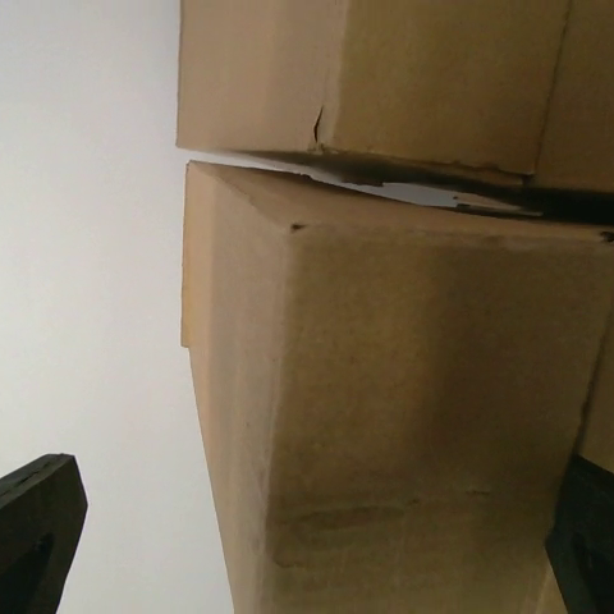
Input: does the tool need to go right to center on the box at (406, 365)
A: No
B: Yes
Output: B
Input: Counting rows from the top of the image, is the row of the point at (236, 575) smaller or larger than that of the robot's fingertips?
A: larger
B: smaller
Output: A
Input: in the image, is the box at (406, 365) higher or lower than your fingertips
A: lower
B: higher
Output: B
